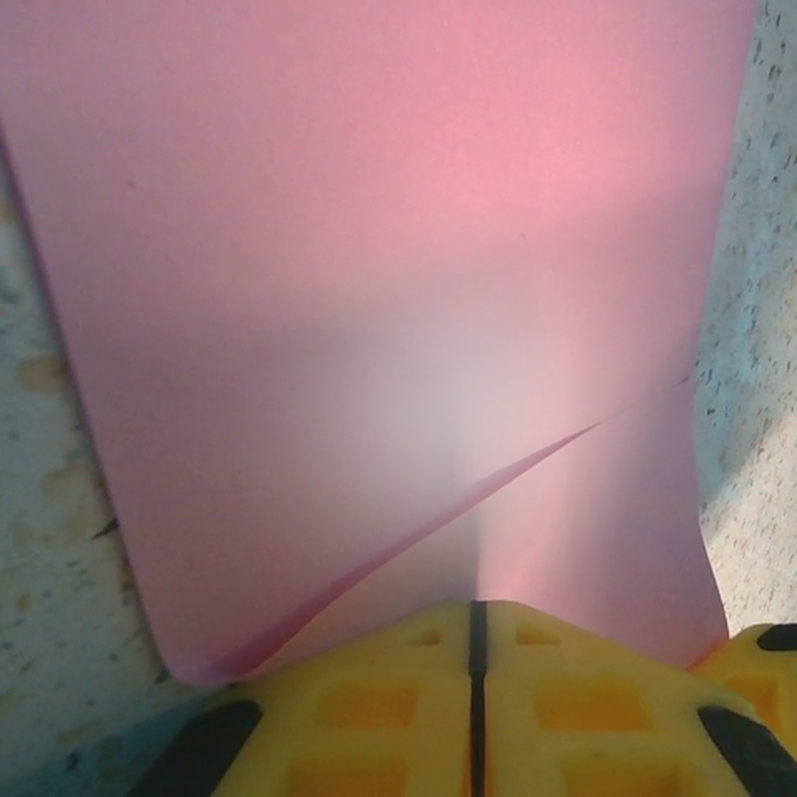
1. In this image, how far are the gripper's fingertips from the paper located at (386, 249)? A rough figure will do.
Approx. 6 centimetres
